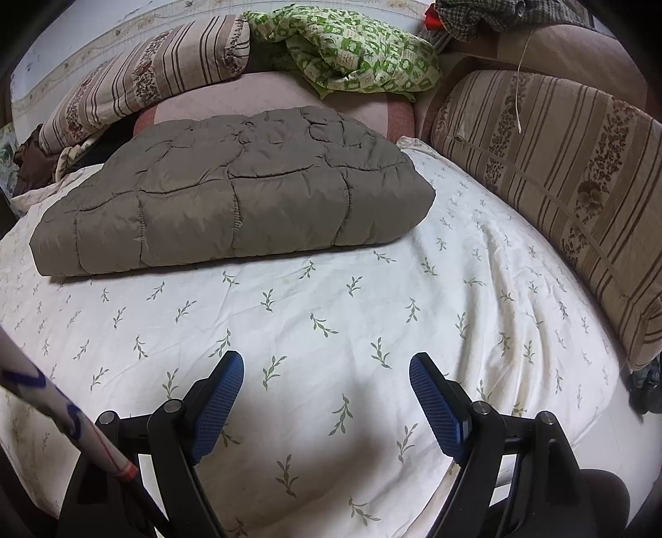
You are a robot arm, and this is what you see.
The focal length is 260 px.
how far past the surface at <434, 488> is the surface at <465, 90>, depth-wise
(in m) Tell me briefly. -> Around 0.341 m deeper.
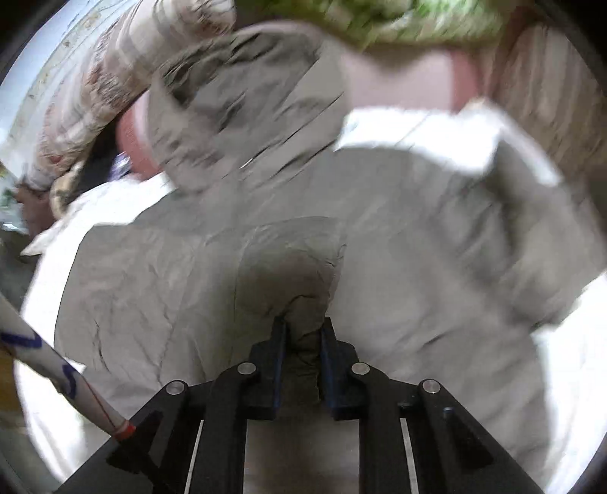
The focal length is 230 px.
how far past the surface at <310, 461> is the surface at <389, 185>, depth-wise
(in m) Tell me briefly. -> Around 0.101 m deeper.
